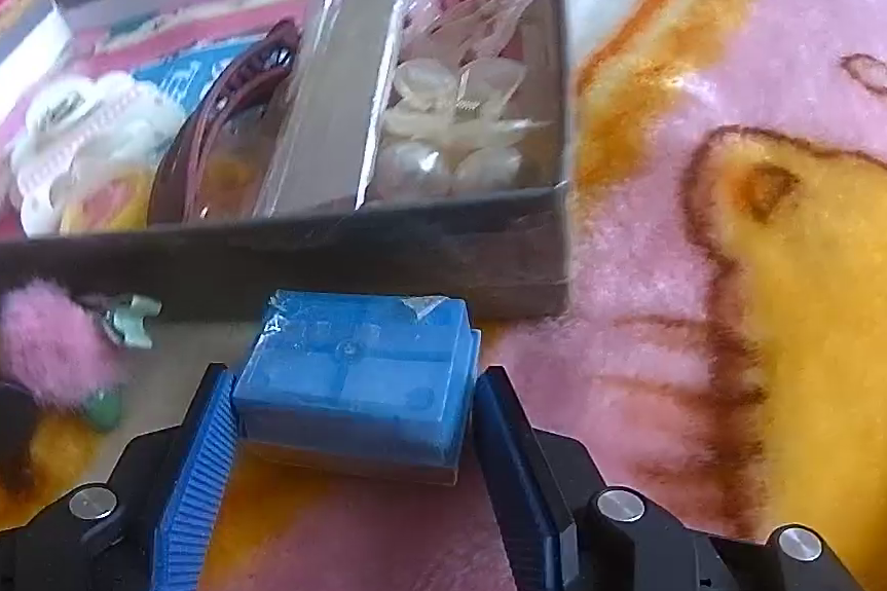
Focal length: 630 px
1. Taking the small blue box at (358, 384) as the fixed target, in which direction, right or left, must the grey box at (501, 250) travel within the frame? Return JSON.
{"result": "left"}
2. Getting the grey box at (501, 250) to the pink pompom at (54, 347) means moving it which way on screen, right or left? Return JSON.
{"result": "left"}
3. To head to the grey box at (501, 250), should the small blue box at (358, 384) move down or up in the image? Return JSON.
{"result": "up"}
4. Does the small blue box at (358, 384) come in wider than 0.8 in? Return JSON.
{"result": true}
5. Vertically in the image, from the grey box at (501, 250) to the pink pompom: up or down? Return JSON.
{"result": "down"}
